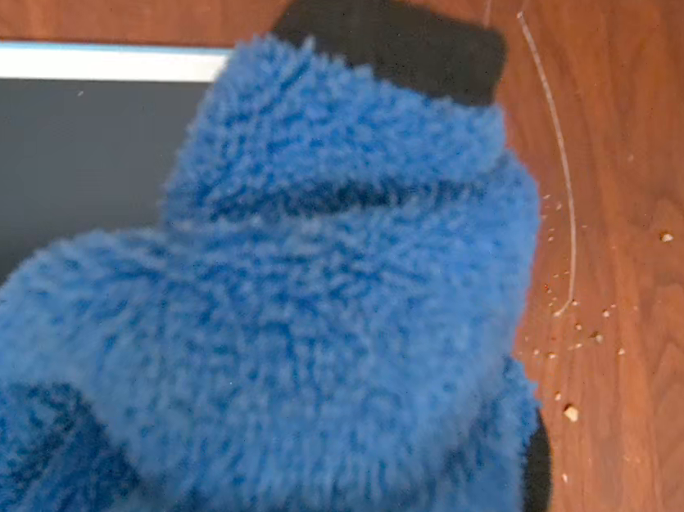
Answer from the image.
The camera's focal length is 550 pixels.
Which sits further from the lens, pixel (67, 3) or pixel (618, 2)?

pixel (618, 2)

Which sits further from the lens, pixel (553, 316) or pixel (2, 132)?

pixel (553, 316)

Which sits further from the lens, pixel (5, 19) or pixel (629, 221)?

pixel (629, 221)

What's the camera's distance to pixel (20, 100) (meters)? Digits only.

0.181

